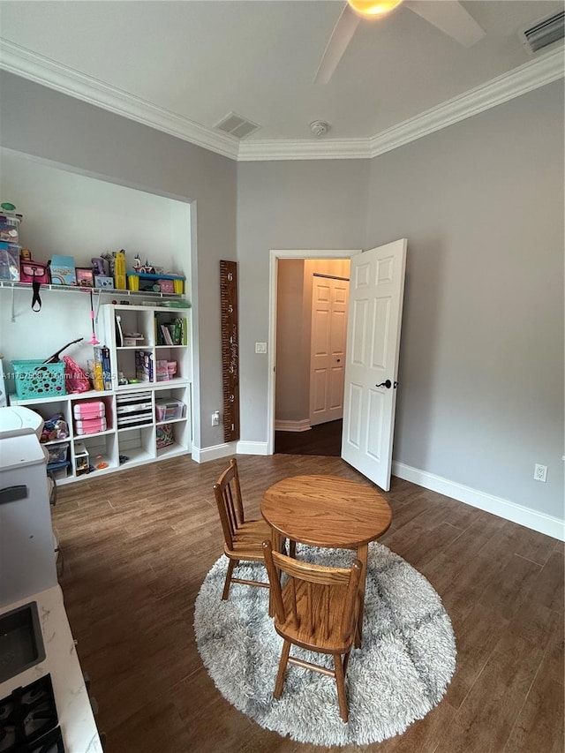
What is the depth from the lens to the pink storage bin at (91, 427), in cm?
296.3
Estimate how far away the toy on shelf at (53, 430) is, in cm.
282.4
